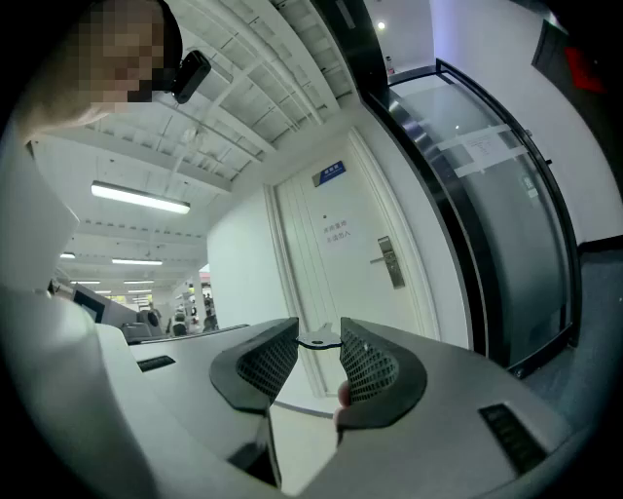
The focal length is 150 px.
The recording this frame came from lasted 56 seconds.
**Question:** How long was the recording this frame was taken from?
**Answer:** 56 seconds.

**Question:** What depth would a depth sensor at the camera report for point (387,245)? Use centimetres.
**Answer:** 86.4cm

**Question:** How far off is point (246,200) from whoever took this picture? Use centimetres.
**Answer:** 162.5cm

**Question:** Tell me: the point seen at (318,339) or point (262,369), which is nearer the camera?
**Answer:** point (262,369)

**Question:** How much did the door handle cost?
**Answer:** I can't tell from the photo.

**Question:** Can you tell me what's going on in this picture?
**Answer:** A gripper holds a small flat piece with a hole in it, inside a bright indoor space with a person's blurred face at the upper left.

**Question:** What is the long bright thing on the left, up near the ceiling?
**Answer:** It's a ceiling light.

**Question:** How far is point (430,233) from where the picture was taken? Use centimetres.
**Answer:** 72.3cm

